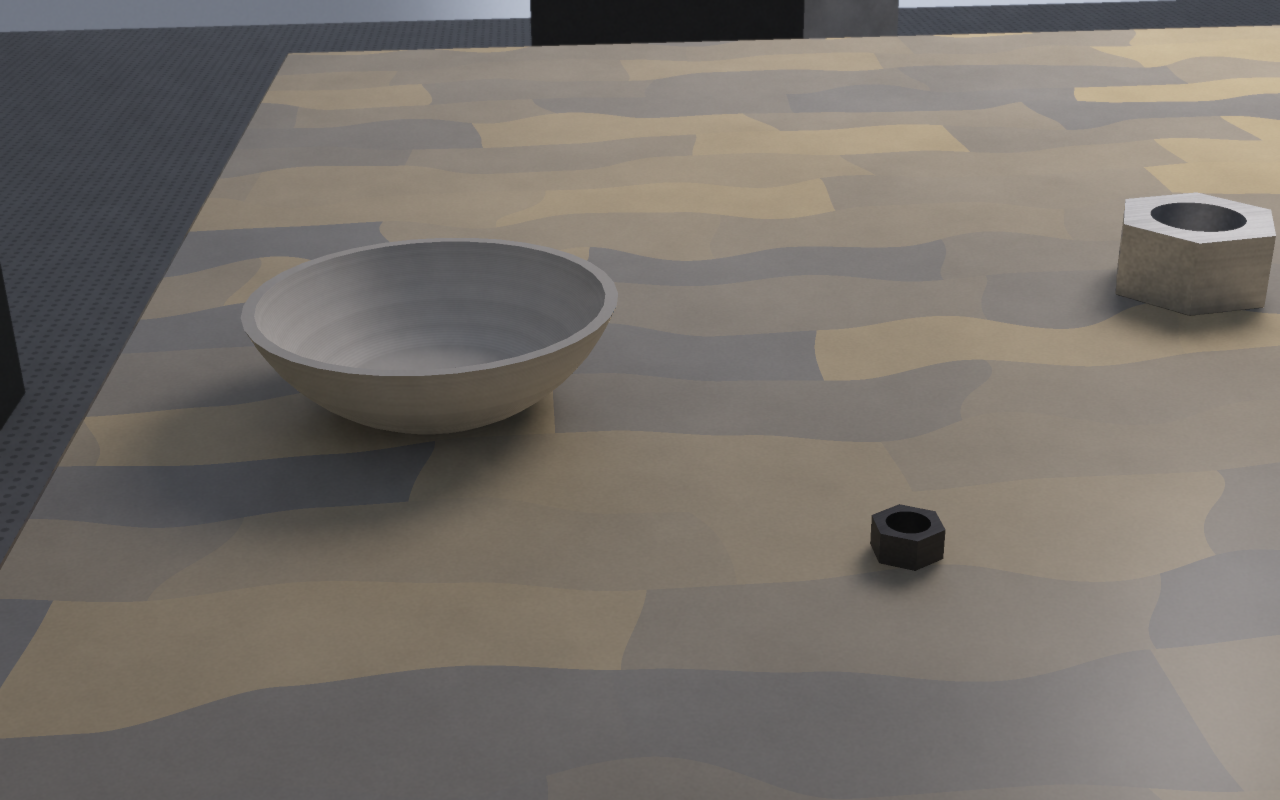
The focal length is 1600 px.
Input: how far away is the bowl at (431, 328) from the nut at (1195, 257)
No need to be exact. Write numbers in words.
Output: eight inches
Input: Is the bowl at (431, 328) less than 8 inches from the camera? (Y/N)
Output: N
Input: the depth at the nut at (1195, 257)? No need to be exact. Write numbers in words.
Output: sixteen inches
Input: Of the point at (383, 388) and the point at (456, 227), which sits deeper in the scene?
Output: the point at (456, 227)
